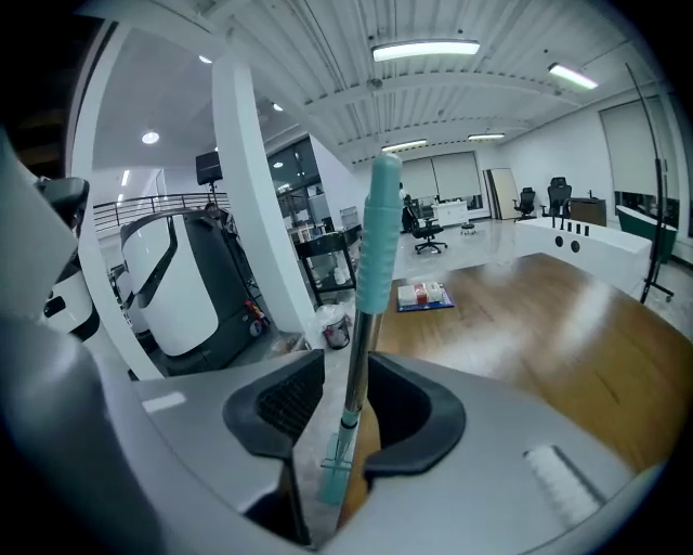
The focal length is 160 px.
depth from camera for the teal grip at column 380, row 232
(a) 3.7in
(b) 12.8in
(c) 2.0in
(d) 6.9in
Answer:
(a) 3.7in
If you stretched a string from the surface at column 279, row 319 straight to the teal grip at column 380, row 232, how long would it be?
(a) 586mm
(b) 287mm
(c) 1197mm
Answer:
(c) 1197mm
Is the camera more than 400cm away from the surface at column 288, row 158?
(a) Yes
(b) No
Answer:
(a) Yes
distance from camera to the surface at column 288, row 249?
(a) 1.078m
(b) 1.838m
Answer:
(a) 1.078m
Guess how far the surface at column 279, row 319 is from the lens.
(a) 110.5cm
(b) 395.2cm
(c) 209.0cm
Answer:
(a) 110.5cm
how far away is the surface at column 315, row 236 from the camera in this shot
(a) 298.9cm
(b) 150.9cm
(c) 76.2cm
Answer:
(b) 150.9cm
